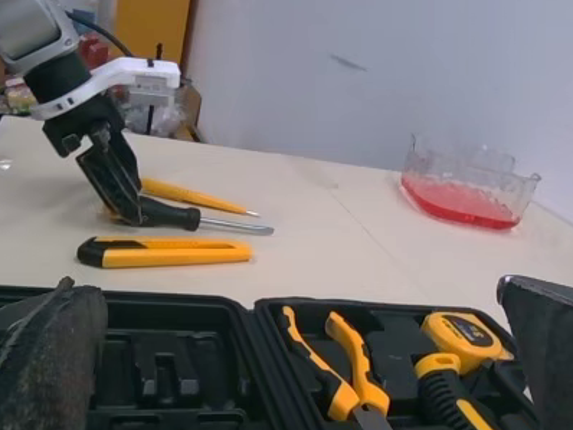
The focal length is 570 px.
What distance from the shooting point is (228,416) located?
28.0 centimetres

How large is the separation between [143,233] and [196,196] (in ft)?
0.313

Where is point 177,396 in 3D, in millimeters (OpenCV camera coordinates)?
(-56, 93, 284)

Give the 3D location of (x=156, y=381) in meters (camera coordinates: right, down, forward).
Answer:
(-0.068, 0.086, 0.288)

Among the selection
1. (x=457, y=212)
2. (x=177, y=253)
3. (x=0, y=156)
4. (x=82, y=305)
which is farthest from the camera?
(x=457, y=212)

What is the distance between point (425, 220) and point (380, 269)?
0.190 m

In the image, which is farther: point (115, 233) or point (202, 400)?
point (115, 233)

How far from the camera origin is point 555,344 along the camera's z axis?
0.083 m

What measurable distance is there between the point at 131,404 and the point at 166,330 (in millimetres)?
71

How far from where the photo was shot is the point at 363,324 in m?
0.394

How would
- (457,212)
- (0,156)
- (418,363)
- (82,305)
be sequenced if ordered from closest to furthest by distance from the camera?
(82,305) → (418,363) → (0,156) → (457,212)

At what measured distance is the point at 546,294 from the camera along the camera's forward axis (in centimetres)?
8.7

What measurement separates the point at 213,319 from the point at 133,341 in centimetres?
5.3

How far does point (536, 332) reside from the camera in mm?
89

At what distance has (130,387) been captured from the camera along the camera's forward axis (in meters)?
0.287

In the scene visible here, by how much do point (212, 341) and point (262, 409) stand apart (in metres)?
0.067

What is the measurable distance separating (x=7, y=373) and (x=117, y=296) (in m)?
0.284

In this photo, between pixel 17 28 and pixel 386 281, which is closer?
pixel 17 28

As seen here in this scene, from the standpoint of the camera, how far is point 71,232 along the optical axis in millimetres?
452

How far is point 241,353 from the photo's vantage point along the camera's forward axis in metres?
0.320

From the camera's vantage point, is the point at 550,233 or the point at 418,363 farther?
the point at 550,233

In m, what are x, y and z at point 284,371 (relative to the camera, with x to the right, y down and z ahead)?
(-0.002, 0.085, 0.304)

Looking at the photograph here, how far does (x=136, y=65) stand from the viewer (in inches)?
18.00
